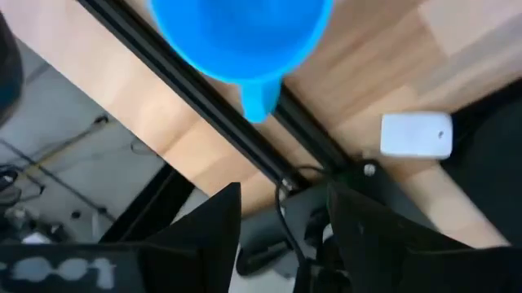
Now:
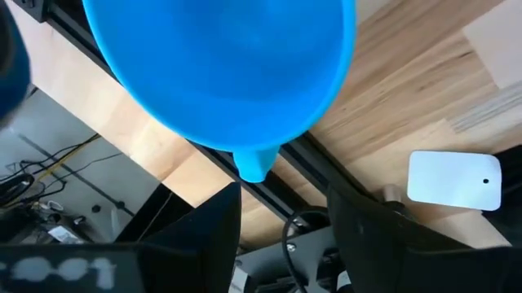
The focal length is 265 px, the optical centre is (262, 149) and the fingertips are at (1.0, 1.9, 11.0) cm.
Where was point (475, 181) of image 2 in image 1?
[432, 134]
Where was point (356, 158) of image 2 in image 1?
[338, 123]
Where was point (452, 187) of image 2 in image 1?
[415, 141]
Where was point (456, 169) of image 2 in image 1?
[417, 127]
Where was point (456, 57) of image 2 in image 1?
[413, 31]
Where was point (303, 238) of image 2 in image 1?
[292, 200]
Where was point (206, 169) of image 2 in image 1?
[206, 139]
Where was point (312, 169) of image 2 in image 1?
[303, 132]
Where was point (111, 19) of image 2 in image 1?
out of view
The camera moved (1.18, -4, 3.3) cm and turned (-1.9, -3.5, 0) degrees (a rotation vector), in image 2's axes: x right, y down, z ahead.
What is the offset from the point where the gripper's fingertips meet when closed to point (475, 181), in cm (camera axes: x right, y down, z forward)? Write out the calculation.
In image 1: (432, 134)
Lens distortion: small
With the camera's turn undone = (432, 134) rotated by (1.9, 3.5, 0) degrees = (456, 124)
Shift in y = 124 − 181 = -57 px
Pixels from centre = 124 − 149 = -25 px
Depth = (focal length × move down − pixels from centre × move ahead) ÷ shift = (265 × (-4) − (-25) × 3.3) ÷ (-57) = (-1060 − (-82.5)) ÷ (-57) = -977.5 ÷ (-57) = 17.1 cm
Right of the camera ≈ 13.9 cm
Down from the camera ≈ 2.1 cm
From the fingertips = (right, down, depth) − fingertips = (13.9, 2.1, 17.1) − (1.0, 1.9, 11.0) = (12.9, 0.2, 6.1) cm
Would closing now pinch that exact spot? no
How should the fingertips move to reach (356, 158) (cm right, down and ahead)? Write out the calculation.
In image 1: (338, 123)
Lens distortion: small
With the camera's turn undone = (338, 123) rotated by (1.9, 3.5, 0) degrees = (356, 113)
Shift in y = 113 − 158 = -45 px
Pixels from centre = 113 − 149 = -36 px
Depth = (focal length × move down − pixels from centre × move ahead) ÷ shift = (265 × (-4) − (-36) × 3.3) ÷ (-45) = (-1060 − (-118.8)) ÷ (-45) = -941.2 ÷ (-45) = 20.9 cm
Right of the camera = (x − centre x) × depth ÷ focal length = (356 − 262) × 20.9 ÷ 265 = 7.4 cm
Down from the camera = (y − centre y) × depth ÷ focal length = (158 − 149) × 20.9 ÷ 265 = 0.7 cm
From the fingertips = (right, down, depth) − fingertips = (7.4, 0.7, 20.9) − (1.0, 1.9, 11.0) = (6.4, -1.2, 9.9) cm
Would closing now pinch that exact spot? no
